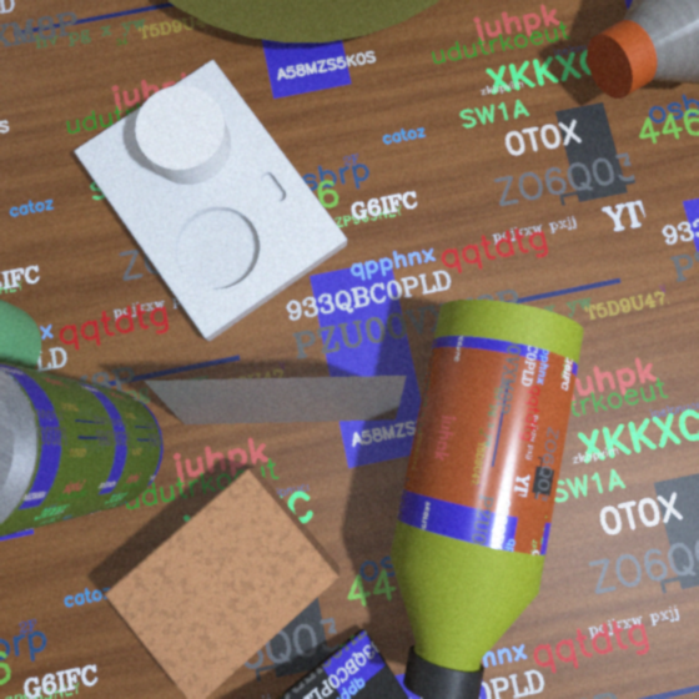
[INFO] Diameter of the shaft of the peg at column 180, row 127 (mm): 40 millimetres
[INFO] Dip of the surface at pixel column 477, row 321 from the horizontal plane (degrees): 35 degrees
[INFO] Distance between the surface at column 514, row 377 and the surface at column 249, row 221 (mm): 146 millimetres
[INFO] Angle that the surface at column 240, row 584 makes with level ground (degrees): 0 degrees
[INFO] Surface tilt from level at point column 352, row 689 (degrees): 20 degrees
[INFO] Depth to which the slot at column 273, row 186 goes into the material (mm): 4 millimetres
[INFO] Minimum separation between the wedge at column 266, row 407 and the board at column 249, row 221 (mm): 24 millimetres
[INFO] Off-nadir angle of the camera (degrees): 8 degrees
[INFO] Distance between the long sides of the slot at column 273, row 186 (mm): 6 millimetres
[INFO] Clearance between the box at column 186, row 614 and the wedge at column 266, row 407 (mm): 20 millimetres
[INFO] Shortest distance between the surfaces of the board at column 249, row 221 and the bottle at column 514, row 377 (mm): 56 millimetres
